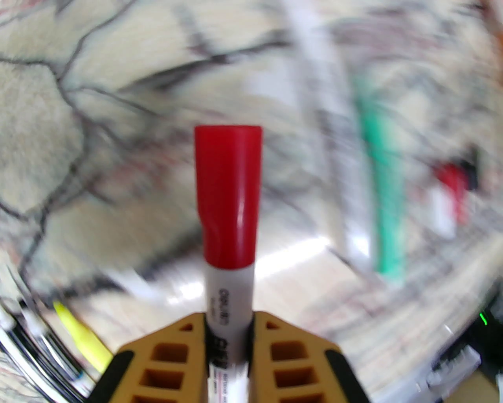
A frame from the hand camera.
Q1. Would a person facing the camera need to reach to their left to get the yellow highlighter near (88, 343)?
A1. No.

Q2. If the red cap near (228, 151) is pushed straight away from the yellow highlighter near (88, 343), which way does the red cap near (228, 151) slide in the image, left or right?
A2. Right.

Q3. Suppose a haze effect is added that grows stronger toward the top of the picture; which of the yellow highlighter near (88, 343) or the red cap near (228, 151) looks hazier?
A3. The red cap.

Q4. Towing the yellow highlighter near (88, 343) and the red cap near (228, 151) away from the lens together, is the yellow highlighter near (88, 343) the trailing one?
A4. No.

